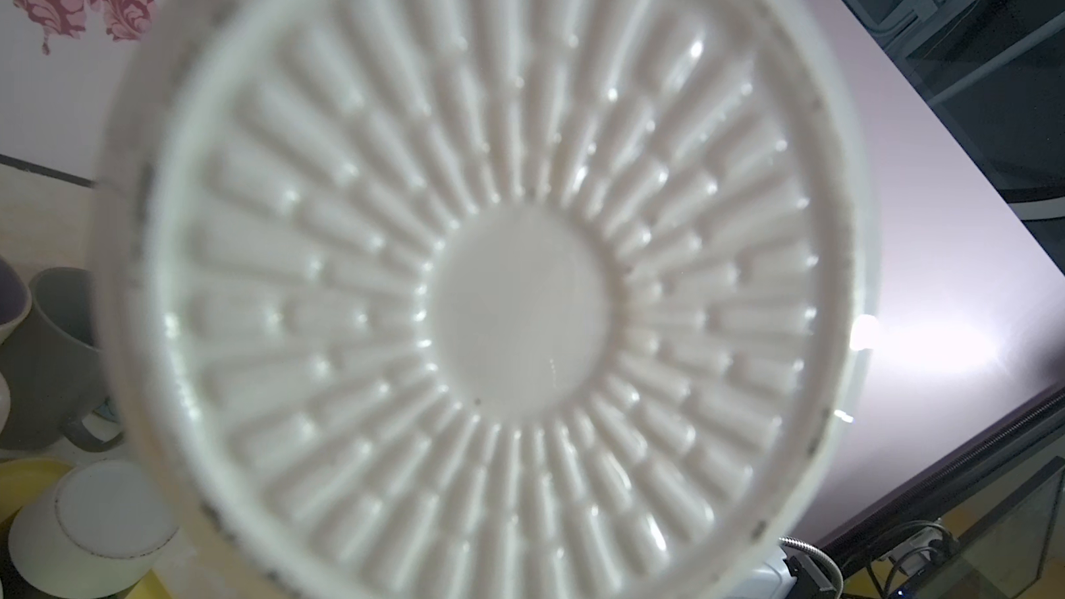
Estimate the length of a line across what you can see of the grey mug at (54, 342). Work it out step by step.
True size: about 12.5 cm
Edges: (52, 268), (58, 439)
Size in the image = sqrt((58 - 52)^2 + (439 - 268)^2) = 171 px
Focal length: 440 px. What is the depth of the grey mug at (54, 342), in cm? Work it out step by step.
Depth = focal length * true size / size in the image = 440 * 12.5 / 171 = 32.2 cm
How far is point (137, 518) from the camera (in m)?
0.27
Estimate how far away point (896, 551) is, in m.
0.58
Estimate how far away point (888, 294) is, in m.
0.64
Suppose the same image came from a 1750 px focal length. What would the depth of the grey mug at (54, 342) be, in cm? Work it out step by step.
Depth = focal length * true size / size in the image = 1750 * 12.5 / 171 = 127.9 cm
